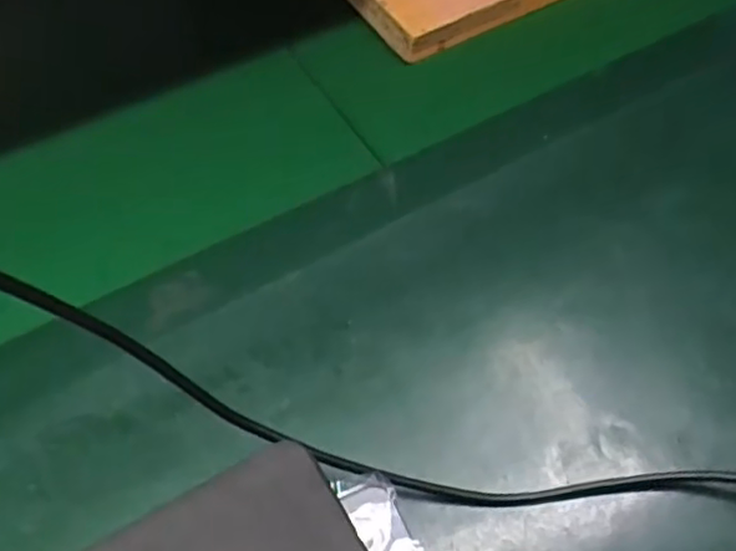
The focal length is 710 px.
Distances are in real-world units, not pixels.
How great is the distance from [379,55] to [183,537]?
1.183 feet

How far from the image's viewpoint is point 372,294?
384 millimetres

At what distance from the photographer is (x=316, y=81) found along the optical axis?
0.478 metres

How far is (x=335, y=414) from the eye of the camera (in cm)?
34.7

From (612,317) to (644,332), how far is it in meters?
0.018

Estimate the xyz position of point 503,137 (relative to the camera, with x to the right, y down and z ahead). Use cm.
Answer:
(8.4, -8.5, 44.7)

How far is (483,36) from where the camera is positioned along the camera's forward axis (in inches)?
19.50

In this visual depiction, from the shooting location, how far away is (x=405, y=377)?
1.177 feet

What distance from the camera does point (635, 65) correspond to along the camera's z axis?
478mm

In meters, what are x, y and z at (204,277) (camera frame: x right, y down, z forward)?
(-0.088, 0.001, 0.382)

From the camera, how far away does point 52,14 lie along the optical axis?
553 mm

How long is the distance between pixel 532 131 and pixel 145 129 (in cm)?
24.7

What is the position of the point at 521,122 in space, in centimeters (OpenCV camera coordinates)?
(9.6, -9.6, 45.4)

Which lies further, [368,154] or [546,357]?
[368,154]

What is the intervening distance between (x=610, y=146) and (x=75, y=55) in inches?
16.30

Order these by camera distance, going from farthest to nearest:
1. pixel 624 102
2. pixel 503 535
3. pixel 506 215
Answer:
pixel 624 102
pixel 506 215
pixel 503 535

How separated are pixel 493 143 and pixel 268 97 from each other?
0.151 metres

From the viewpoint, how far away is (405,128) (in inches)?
17.92

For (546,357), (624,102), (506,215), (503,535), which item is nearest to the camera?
(503,535)

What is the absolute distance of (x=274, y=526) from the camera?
23.0cm

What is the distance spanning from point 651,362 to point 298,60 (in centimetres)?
29.4

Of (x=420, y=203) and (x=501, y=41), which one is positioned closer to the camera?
(x=420, y=203)

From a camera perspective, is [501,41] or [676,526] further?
[501,41]
